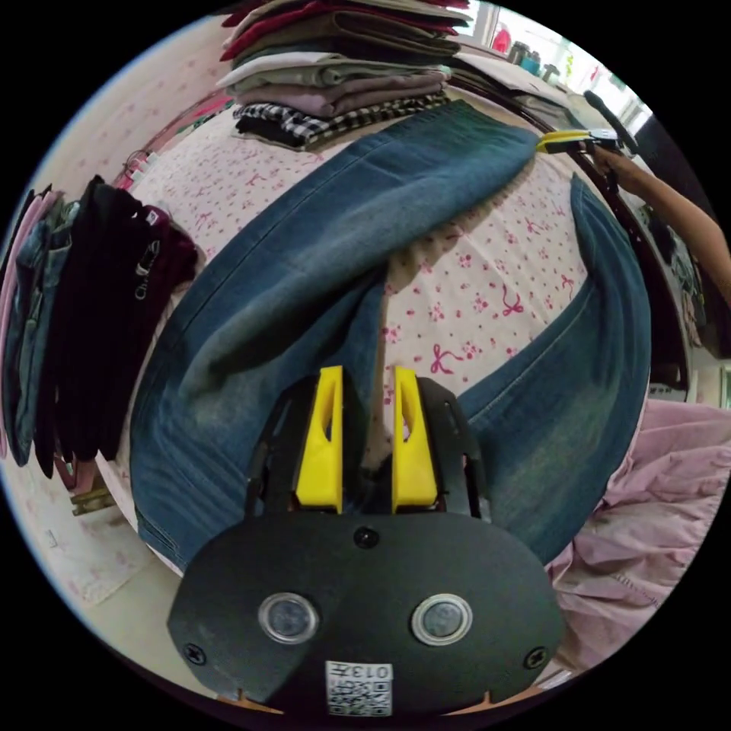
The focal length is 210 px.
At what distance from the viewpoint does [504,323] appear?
7.36 inches

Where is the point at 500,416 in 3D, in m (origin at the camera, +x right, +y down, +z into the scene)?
(0.124, 0.043, 0.178)

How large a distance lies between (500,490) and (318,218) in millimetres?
336

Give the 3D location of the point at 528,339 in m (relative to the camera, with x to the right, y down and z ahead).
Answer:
(0.165, -0.032, 0.185)

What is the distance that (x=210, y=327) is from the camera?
7.30 inches

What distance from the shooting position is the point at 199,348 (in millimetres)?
184

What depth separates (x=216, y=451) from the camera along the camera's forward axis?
0.582ft

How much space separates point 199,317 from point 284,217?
0.476ft

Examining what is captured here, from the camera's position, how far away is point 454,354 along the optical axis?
0.187 meters

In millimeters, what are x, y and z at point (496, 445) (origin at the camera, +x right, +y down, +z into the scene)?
(120, 71, 175)

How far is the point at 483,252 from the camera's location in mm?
191

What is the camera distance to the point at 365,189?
0.193 m

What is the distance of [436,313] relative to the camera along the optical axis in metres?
0.189

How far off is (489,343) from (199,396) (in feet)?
0.958

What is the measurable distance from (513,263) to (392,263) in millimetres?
140

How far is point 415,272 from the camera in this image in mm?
192

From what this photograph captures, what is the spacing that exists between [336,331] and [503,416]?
17.6cm
